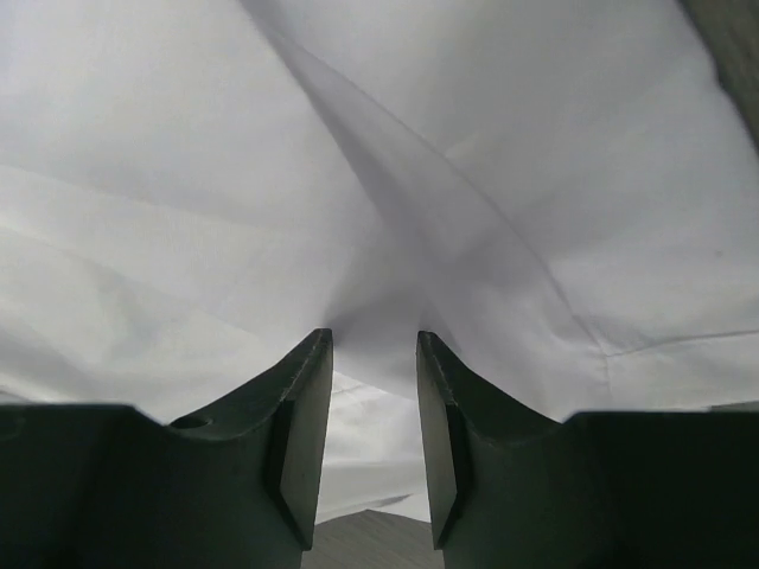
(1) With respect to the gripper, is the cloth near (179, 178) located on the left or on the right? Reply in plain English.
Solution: With the gripper as reference, the cloth near (179, 178) sits to the left.
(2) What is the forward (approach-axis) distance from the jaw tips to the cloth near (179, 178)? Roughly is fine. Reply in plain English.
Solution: In the pointing direction, the distance still to close between the jaws and the cloth near (179, 178) is 5cm.
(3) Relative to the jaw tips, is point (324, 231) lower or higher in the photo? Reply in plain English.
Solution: In the photo, point (324, 231) appears higher than the jaw tips.
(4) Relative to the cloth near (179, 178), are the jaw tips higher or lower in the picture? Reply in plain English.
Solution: The jaw tips are lower in the picture.
